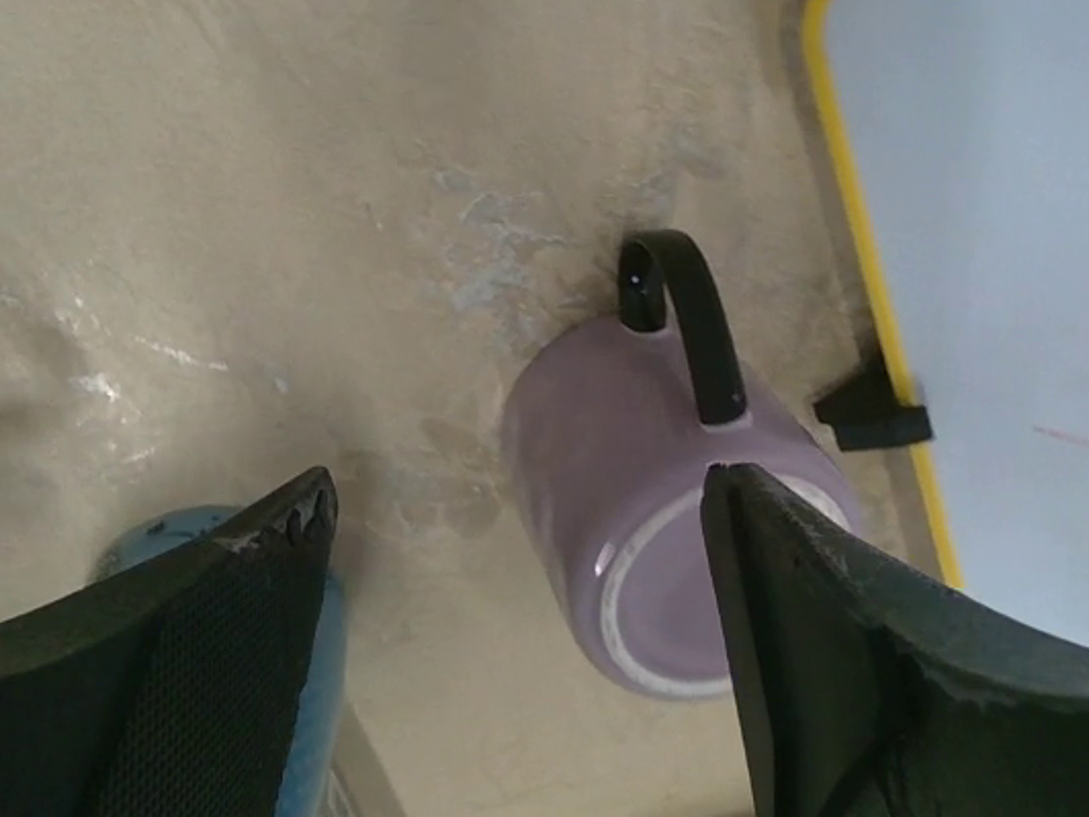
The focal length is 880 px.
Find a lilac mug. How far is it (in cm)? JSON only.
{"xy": [635, 490], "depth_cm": 21.2}
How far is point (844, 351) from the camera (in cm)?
31.3
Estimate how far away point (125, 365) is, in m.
0.25
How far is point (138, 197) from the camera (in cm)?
23.5
